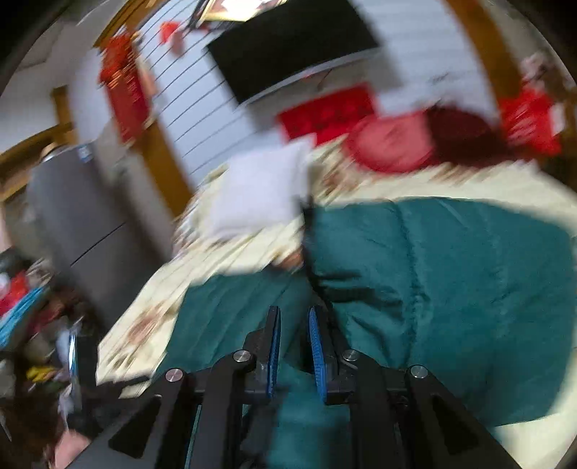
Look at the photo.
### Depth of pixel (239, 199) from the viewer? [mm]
803 mm.

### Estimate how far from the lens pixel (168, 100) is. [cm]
95.6 cm.

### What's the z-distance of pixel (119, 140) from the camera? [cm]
114.0 cm.

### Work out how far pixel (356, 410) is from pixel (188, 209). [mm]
1192 mm.

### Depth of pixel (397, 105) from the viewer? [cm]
76.9 cm.

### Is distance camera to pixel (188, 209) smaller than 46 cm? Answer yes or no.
No.

